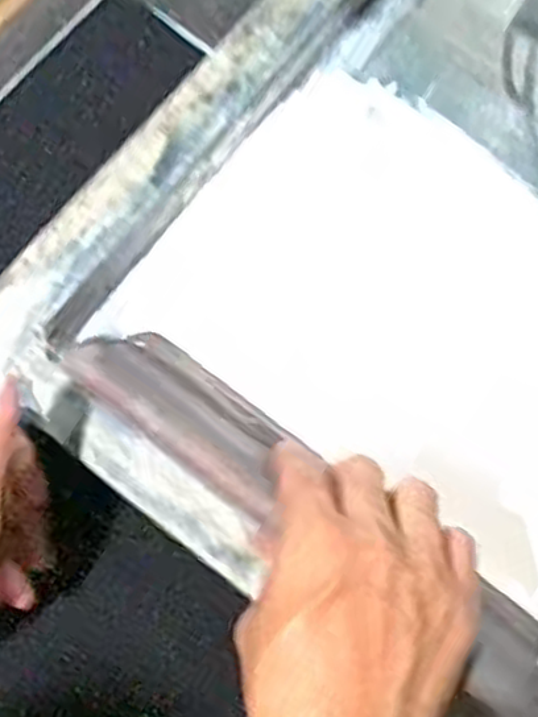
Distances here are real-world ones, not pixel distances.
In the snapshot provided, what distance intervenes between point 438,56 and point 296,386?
0.220 metres

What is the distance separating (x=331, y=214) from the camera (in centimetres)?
54.7

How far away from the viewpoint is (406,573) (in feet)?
1.082

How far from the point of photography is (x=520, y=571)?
47.9 cm

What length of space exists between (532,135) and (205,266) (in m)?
0.210

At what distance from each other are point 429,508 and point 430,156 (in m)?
0.256

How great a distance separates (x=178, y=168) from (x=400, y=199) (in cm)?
13.8

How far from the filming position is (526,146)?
54.4 cm

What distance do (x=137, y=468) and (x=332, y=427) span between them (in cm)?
13.5

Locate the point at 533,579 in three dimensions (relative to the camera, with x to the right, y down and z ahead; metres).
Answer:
(0.142, 0.119, 0.474)

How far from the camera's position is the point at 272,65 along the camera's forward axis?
1.718 feet

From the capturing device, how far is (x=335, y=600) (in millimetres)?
317

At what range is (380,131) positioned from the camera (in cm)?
55.2

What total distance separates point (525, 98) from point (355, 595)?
358mm

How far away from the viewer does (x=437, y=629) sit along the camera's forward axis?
1.073 feet

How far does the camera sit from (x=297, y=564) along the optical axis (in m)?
0.327

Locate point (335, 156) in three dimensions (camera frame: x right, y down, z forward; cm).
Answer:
(4.0, -12.1, 55.0)

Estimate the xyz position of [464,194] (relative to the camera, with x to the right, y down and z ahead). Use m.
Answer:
(0.116, -0.096, 0.543)
